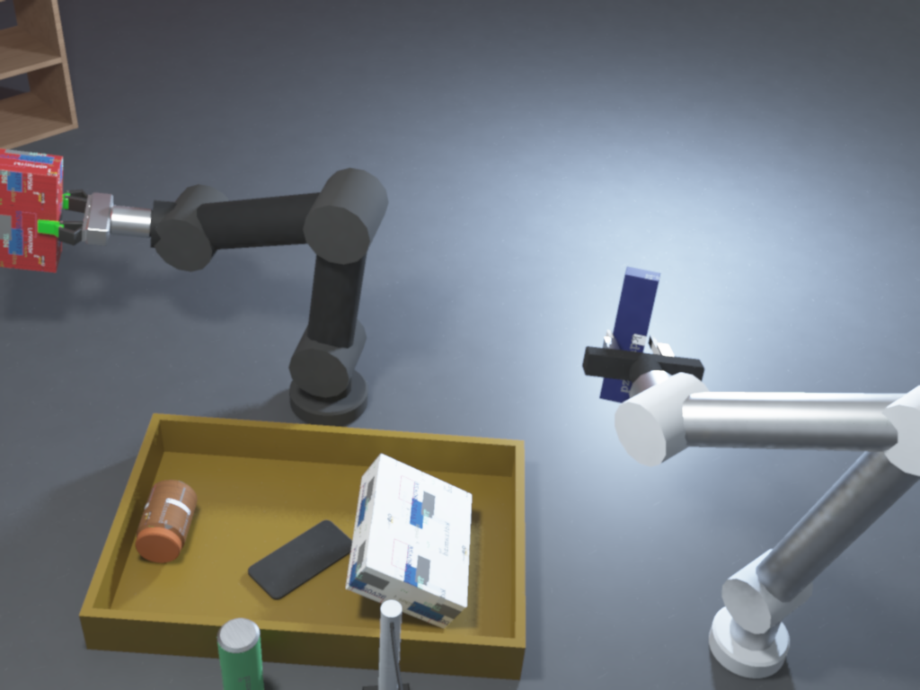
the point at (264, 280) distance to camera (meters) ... 2.2
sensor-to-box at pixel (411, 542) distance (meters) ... 1.6
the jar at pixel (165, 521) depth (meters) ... 1.7
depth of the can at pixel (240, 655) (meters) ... 1.4
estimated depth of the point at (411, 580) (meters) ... 1.6
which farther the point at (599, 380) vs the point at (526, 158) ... point at (526, 158)
